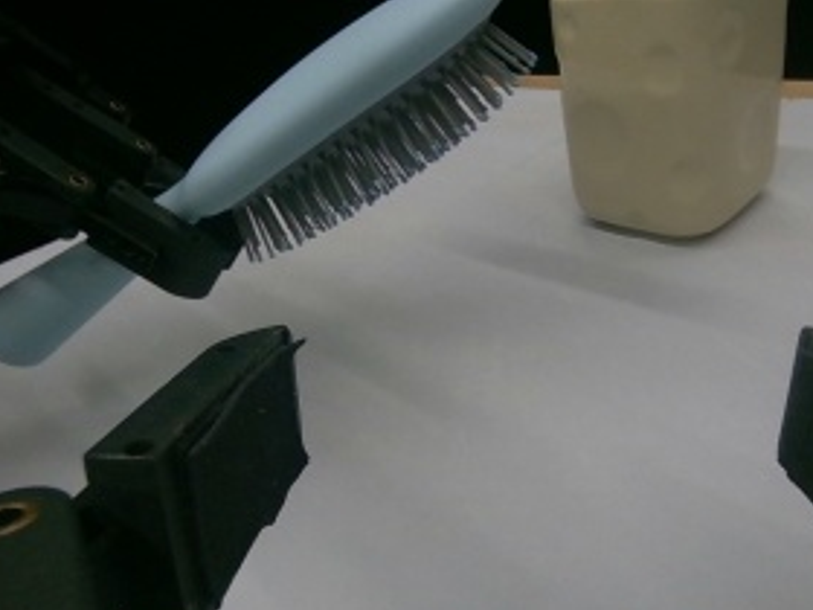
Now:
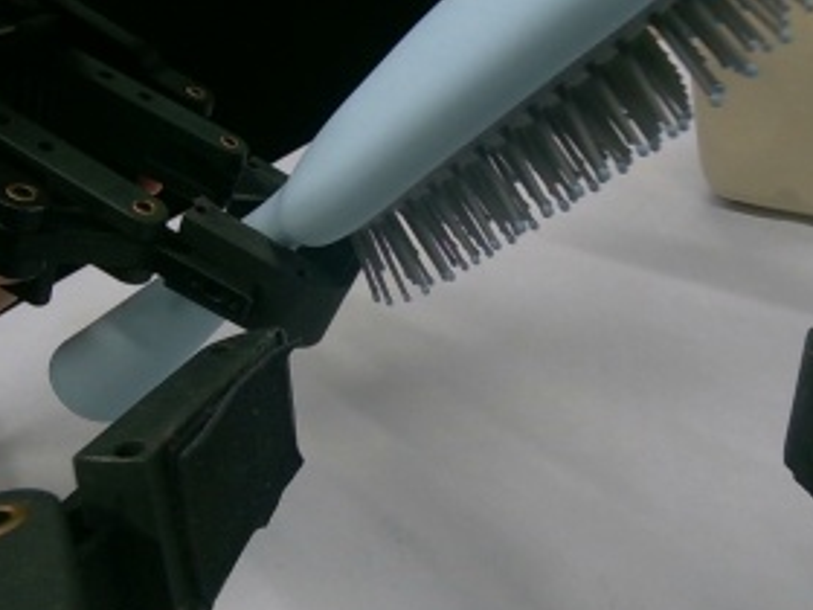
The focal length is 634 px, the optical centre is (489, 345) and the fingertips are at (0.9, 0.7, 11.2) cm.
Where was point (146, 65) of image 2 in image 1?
[80, 82]
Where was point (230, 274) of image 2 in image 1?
[141, 235]
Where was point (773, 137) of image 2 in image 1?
[623, 168]
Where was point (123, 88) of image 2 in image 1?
[61, 97]
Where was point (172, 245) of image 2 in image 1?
[98, 211]
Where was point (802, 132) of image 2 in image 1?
[643, 164]
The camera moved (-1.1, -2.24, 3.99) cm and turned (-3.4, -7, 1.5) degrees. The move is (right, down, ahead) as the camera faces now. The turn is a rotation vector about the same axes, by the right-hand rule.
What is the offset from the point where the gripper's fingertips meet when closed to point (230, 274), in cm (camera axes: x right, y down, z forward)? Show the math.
Same point in image 1: (141, 235)
Lens distortion: small
Without the rotation = (141, 235) rotated by (3.4, 7, -1.5) degrees = (230, 211)
Shift in y = 211 - 274 = -63 px
Pixels from centre = 211 - 345 = -134 px
Depth = (focal length × move down - pixels from centre × move ahead) / shift = (634 × (-2.24) - (-134) × 3.99) / (-63) = (-1420.16 - (-534.66)) / (-63) = -885.5 / (-63) = 14.1 cm
Right of the camera = (x - centre x) × depth / focal length = (230 - 489) × 14.1 / 634 = -5.8 cm
Down from the camera = (y - centre y) × depth / focal length = (274 - 345) × 14.1 / 634 = -1.6 cm
Offset = (right, down, depth) - fingertips = (-5.8, -1.6, 14.1) - (0.9, 0.7, 11.2) = (-6.7, -2.3, 2.9) cm
Is that point where the fingertips would close? no
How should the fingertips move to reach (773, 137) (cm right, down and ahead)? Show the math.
Same point in image 1: (623, 168)
Lens distortion: small
Without the rotation = (623, 168) rotated by (3.4, 7, -1.5) degrees = (704, 115)
Shift in x = 704 - 773 = -69 px
Pixels from centre = 704 - 489 = 215 px
Depth = (focal length × move right - pixels from centre × move ahead) / shift = (634 × (-1.1) - 215 × 3.99) / (-69) = (-697.4 - 857.85) / (-69) = -1555.25 / (-69) = 22.5 cm
Right of the camera = (x - centre x) × depth / focal length = (773 - 489) × 22.5 / 634 = 10.1 cm
Down from the camera = (y - centre y) × depth / focal length = (137 - 345) × 22.5 / 634 = -7.4 cm
Offset = (right, down, depth) - fingertips = (10.1, -7.4, 22.5) - (0.9, 0.7, 11.2) = (9.2, -8.1, 11.3) cm
Is that point where the fingertips would close? no
